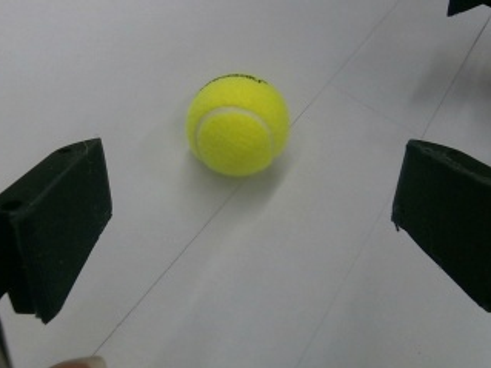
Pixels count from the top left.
width of the ball at pixel (x=237, y=123) (centimeters)? 6.3
Quick one: depth of the ball at pixel (x=237, y=123) (centimeters)? 19.2
